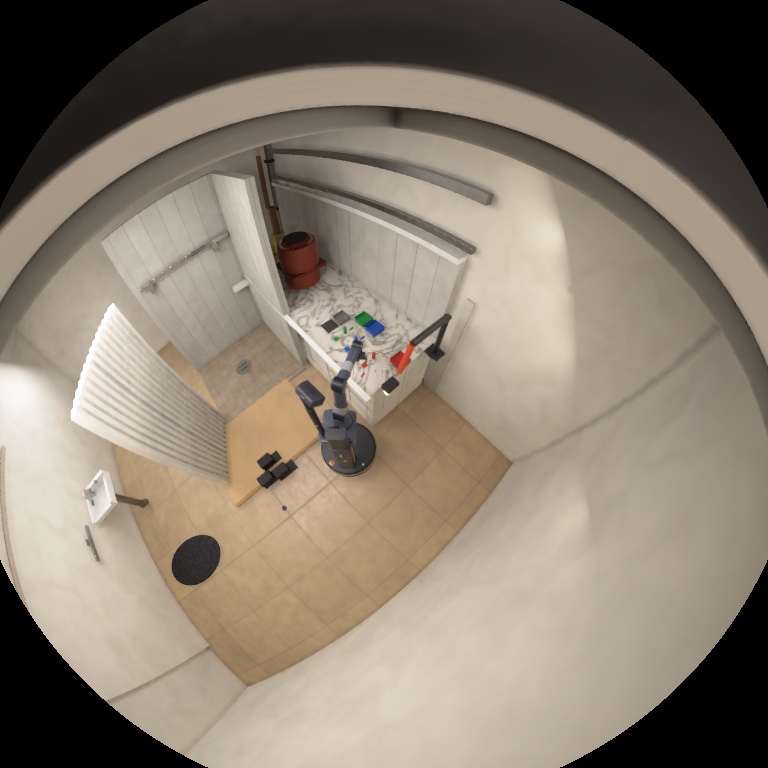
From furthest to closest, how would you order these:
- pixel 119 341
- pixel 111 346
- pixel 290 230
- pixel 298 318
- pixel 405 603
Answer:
pixel 290 230 > pixel 298 318 > pixel 405 603 > pixel 119 341 > pixel 111 346

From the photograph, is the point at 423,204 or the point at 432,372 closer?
the point at 423,204

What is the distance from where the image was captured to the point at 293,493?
2524mm

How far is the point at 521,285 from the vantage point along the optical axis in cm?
145.6

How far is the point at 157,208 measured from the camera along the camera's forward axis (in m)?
1.345

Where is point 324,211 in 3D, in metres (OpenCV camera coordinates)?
(-0.657, -1.904, 2.312)

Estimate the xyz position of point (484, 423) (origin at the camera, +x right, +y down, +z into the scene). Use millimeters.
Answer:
(1175, 462, 2797)

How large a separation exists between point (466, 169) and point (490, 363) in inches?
63.39

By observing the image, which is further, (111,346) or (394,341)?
(394,341)

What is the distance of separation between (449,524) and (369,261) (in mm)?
2925

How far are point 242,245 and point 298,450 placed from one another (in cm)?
234.7

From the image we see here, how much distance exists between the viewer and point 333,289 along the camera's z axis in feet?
8.852

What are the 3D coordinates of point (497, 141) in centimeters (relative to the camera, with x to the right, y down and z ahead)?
(5.1, -10.9, 6.9)

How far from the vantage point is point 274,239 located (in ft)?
9.849

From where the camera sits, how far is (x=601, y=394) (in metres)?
1.377

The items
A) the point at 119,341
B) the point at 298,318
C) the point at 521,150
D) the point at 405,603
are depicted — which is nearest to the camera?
the point at 521,150

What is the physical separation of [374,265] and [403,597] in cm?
331.7

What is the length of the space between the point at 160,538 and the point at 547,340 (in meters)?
4.745

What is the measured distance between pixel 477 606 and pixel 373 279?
2.917 m

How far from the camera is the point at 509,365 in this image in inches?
78.43

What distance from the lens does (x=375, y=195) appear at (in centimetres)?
180.6

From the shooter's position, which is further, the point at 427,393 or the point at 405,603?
the point at 427,393

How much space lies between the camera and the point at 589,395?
1.474 metres
